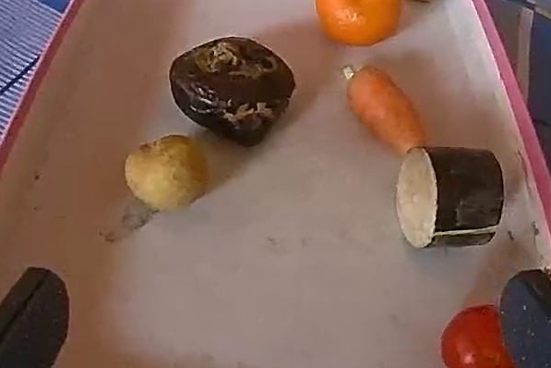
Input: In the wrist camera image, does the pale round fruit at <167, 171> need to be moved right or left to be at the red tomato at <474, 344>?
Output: right
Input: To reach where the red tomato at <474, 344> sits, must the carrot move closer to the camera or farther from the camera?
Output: closer
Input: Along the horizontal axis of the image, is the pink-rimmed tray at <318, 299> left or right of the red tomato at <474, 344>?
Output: left
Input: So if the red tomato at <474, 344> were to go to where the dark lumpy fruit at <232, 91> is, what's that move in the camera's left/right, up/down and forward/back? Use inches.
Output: 2.9 to the left, 3.0 up, 2.3 forward
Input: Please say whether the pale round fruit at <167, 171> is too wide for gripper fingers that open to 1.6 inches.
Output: No.
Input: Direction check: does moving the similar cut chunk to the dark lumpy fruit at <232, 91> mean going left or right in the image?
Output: left
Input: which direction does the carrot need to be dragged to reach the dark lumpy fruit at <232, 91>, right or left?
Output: left
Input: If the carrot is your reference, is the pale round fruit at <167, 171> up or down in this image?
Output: down
